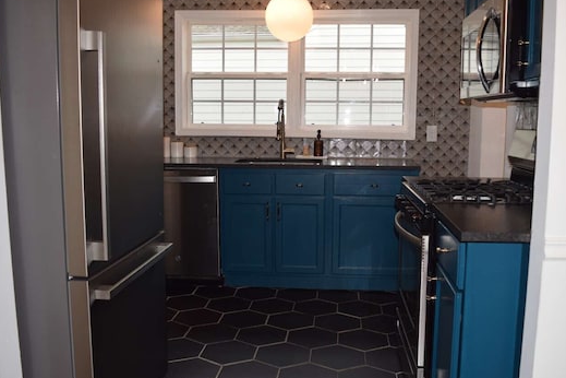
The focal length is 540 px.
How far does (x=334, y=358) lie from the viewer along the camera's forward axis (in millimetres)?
2794

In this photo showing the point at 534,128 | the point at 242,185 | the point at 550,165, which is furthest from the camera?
the point at 242,185

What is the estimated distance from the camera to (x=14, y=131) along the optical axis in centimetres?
164

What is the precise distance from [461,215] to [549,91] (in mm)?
603

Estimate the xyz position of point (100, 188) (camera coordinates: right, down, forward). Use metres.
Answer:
(-0.59, 0.00, 1.77)

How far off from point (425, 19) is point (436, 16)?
3.4 inches

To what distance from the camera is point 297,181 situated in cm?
384

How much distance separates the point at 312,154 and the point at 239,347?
1962 millimetres

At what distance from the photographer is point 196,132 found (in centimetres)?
460

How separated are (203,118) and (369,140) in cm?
142

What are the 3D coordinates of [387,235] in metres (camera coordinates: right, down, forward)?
(0.74, 0.33, 3.79)

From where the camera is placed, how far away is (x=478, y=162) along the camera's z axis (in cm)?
383

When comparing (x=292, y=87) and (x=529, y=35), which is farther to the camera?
(x=292, y=87)

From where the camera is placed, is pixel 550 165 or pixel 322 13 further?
pixel 322 13

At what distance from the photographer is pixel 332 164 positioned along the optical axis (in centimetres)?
383

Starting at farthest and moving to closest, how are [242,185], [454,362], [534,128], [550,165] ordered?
[242,185] → [534,128] → [454,362] → [550,165]

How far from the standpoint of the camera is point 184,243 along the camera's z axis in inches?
156

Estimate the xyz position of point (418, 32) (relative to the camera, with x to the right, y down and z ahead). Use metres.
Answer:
(1.08, -1.25, 4.30)

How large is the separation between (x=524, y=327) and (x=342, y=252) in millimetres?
2256

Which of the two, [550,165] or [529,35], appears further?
[529,35]

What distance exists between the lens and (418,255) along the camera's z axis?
7.37ft

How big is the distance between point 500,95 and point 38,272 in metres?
1.85

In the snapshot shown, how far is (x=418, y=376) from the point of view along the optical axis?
2.19 metres
